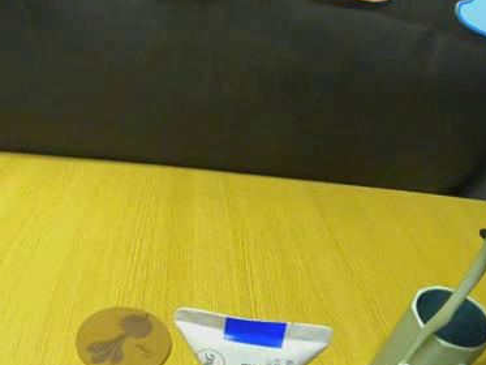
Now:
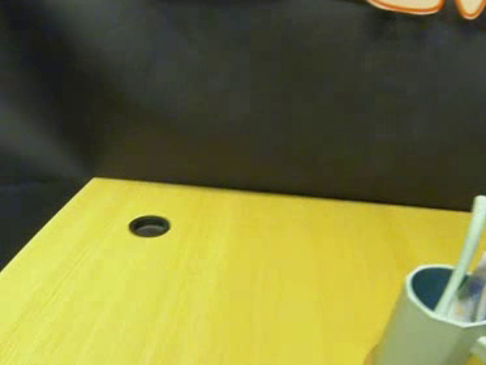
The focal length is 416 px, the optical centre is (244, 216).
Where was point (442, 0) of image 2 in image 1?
out of view
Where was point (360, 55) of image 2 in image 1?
[143, 19]
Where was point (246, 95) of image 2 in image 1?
[35, 65]
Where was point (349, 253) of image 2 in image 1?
[116, 218]
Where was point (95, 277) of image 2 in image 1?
out of view
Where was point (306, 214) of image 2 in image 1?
[93, 180]
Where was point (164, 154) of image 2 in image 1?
out of view
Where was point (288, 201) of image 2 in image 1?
[81, 167]
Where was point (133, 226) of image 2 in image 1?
out of view
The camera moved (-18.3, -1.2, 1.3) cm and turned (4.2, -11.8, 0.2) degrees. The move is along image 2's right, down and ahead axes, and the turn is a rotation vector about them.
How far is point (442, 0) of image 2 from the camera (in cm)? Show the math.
Same point in image 1: out of view, so can't triangulate
Estimated depth ~ 44.3 cm
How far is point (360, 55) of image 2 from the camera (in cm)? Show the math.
Same point in image 1: (143, 19)
Lens distortion: too large to triangulate
Estimated depth ~ 49.8 cm
